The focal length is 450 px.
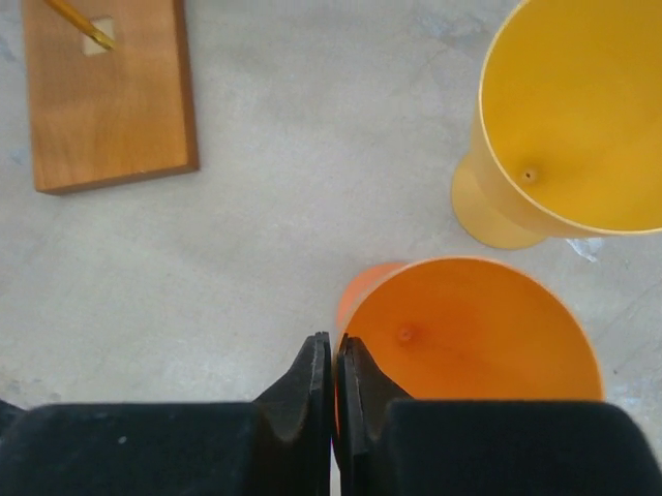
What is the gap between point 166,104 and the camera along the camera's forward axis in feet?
1.04

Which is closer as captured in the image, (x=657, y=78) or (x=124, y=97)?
(x=657, y=78)

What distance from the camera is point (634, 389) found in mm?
270

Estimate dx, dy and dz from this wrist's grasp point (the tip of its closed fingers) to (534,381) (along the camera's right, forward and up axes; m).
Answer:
(0.068, 0.004, -0.008)

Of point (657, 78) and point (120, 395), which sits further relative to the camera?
point (120, 395)

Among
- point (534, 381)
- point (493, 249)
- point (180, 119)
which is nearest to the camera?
point (534, 381)

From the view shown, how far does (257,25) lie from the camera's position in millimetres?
330

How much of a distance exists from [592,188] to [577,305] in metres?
0.11

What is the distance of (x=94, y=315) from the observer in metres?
0.34

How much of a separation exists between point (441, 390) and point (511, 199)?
0.266 feet

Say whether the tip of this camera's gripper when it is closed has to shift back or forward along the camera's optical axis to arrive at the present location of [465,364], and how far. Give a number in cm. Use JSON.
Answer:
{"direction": "forward", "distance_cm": 2.9}

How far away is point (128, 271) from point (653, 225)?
1.044ft

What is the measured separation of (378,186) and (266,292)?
0.349 ft

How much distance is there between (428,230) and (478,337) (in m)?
0.14

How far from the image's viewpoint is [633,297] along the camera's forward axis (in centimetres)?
27.4

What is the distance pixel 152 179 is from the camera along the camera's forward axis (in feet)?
1.10

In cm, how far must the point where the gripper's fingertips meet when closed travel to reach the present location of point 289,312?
16.7

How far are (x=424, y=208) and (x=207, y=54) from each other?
0.646ft

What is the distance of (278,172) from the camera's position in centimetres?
31.9

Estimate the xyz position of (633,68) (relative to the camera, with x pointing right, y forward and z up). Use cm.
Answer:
(11.1, 16.1, 6.6)

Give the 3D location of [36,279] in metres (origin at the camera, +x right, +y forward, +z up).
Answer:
(-0.225, 0.345, -0.024)

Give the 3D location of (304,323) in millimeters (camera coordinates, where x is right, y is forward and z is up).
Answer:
(-18, 307, -52)

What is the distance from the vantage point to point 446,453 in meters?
0.03

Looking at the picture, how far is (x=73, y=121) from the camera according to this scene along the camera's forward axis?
1.071ft

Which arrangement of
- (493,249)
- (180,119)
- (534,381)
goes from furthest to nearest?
(180,119)
(493,249)
(534,381)

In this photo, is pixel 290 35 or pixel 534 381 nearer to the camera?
pixel 534 381

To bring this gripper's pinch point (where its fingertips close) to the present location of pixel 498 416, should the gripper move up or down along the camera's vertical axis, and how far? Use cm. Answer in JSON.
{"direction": "up", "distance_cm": 2.5}
